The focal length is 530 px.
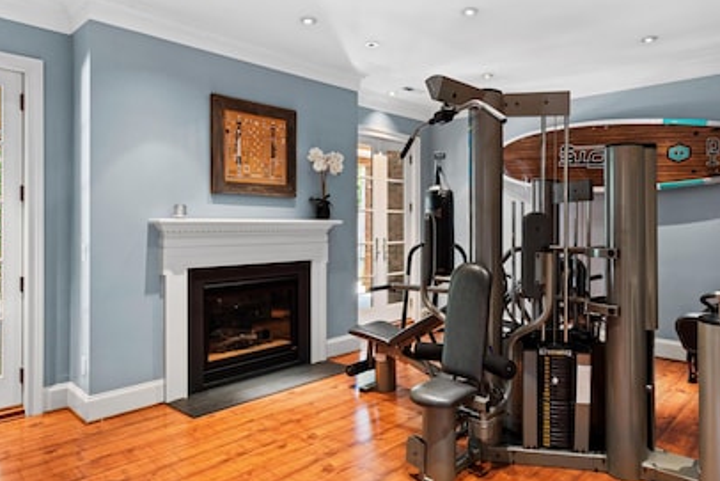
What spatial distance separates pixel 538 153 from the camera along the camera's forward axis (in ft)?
17.6

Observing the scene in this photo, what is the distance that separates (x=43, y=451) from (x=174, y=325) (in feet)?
3.56

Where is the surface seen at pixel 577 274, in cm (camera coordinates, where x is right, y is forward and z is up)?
(138, 316, -21)

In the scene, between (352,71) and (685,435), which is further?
(352,71)

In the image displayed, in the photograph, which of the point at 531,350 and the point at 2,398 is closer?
the point at 531,350

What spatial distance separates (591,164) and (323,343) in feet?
10.4

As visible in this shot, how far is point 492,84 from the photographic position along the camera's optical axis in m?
5.62

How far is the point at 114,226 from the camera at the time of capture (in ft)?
13.0

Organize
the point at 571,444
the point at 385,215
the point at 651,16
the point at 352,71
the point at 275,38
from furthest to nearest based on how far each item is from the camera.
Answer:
the point at 385,215
the point at 352,71
the point at 275,38
the point at 651,16
the point at 571,444

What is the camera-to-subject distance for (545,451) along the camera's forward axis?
2857mm

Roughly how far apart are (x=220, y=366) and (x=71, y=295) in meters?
1.20

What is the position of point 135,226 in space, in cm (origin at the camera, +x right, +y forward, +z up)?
(-158, 406, 11)

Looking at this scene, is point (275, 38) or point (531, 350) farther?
point (275, 38)

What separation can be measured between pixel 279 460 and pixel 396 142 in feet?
14.3

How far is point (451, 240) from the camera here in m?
3.45

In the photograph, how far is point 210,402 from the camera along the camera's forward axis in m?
4.17

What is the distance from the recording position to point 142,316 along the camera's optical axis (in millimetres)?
4141

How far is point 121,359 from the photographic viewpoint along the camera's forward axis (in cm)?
405

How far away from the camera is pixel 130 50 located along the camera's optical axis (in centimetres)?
397

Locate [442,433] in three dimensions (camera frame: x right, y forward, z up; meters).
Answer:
(0.43, 2.65, -0.97)

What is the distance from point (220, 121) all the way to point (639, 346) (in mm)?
3498

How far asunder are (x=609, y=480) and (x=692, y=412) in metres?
1.30

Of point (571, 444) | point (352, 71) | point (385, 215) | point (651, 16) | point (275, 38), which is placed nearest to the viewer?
point (571, 444)
